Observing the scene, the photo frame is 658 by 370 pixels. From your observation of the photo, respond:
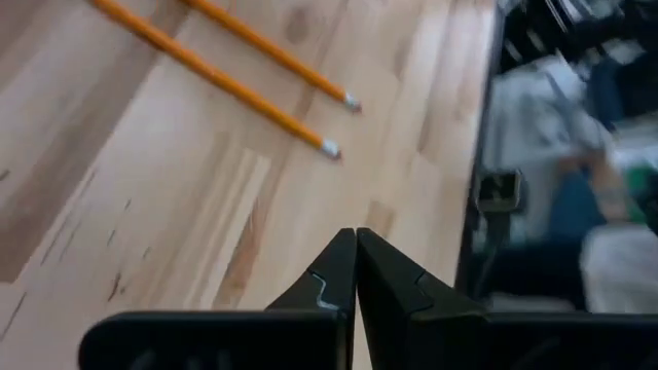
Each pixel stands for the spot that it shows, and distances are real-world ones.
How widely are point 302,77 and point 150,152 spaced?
124 millimetres

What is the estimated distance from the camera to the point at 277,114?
0.232 m

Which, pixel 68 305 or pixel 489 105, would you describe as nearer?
pixel 68 305

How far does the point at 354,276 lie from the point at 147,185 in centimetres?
15.4

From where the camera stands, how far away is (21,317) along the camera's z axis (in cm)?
14.6

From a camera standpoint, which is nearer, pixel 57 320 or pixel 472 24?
pixel 57 320

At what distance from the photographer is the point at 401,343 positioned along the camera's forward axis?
0.063 metres

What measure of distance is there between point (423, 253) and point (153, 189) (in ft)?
0.764

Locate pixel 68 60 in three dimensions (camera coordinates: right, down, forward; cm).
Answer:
(-13.4, -6.5, 16.8)

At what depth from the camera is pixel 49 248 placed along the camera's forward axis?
0.155 metres

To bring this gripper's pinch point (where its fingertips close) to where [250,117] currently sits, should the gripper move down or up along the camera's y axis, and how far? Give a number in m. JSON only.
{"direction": "up", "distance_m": 0.066}

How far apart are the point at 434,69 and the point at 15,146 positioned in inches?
13.88

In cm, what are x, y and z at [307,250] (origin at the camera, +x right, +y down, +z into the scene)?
(-1.7, 4.5, 23.8)

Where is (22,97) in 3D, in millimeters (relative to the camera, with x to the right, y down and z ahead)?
(-146, -43, 156)

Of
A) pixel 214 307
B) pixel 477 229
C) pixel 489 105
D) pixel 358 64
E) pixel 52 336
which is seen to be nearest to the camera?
pixel 52 336

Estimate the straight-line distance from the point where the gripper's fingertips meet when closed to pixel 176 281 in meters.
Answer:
0.127

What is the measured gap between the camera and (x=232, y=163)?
21.3 cm

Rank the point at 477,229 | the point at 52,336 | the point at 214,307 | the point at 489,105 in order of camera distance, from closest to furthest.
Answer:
the point at 52,336 < the point at 214,307 < the point at 477,229 < the point at 489,105

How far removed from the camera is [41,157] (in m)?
0.157

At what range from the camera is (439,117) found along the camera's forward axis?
1.174 feet

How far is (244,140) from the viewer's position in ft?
0.722

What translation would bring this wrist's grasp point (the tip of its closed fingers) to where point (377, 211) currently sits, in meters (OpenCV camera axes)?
(0.030, 0.001, 0.174)

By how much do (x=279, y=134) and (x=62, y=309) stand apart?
0.505ft

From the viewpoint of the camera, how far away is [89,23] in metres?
0.176

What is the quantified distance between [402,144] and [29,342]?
0.934ft

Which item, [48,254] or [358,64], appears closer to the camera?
[48,254]

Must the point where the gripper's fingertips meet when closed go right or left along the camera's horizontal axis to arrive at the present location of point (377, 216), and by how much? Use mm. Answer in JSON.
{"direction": "right", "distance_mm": 29}
